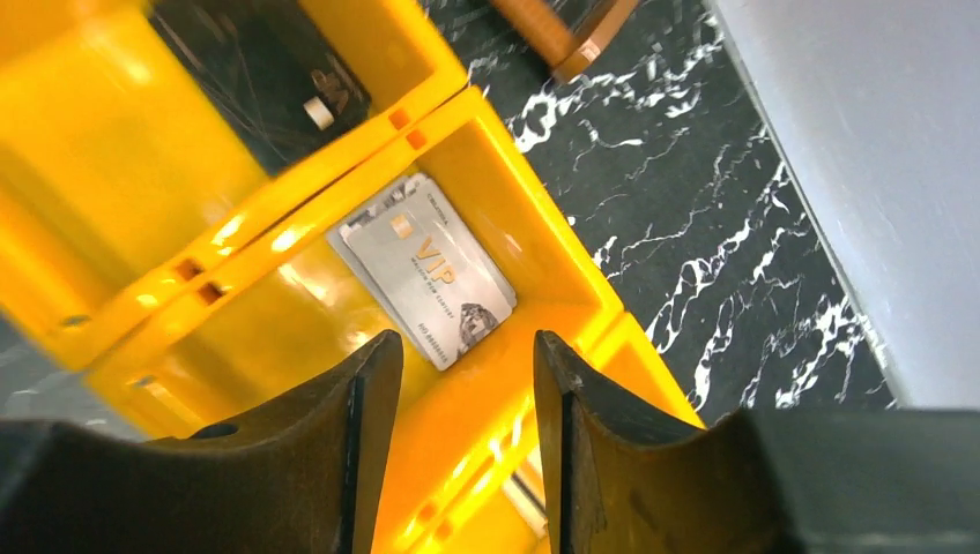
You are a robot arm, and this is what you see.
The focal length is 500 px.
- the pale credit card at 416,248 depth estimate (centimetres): 25.7
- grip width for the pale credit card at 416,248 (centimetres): 5.6
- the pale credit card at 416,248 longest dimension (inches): 3.3
